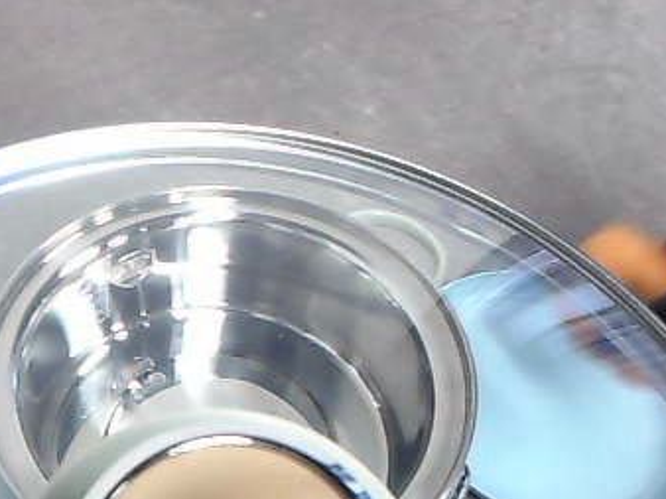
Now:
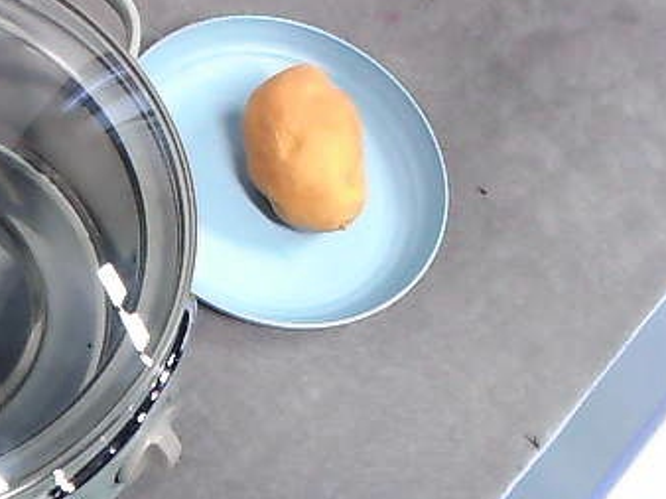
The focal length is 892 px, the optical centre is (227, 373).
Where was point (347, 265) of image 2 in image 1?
[617, 484]
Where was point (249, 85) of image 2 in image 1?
[535, 322]
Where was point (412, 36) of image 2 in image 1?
out of view
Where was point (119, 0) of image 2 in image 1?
[436, 242]
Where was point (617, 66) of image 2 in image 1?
out of view
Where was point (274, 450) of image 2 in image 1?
out of view
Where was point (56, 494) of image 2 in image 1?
out of view
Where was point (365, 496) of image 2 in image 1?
out of view
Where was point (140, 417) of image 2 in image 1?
out of view
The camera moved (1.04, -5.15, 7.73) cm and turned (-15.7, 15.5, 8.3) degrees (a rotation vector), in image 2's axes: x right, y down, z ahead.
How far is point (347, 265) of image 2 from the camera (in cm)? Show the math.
Match in image 1: (617, 484)
Lens distortion: small
Without the rotation = (617, 484) rotated by (15.7, -15.5, -8.3) degrees = (350, 201)
Disparity in y = 201 - 265 = -64 px
Pixels from centre = 201 - 373 = -172 px
Depth = (focal length * move down - pixels from centre * move ahead) / disparity = (892 * (-5.15) - (-172) * 7.73) / (-64) = (-4593.8 - (-1329.56)) / (-64) = -3264.24 / (-64) = 51.0 cm
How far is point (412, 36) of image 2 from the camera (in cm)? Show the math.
Match in image 1: out of view, so can't triangulate
Depth by eye ≈ 59.1 cm
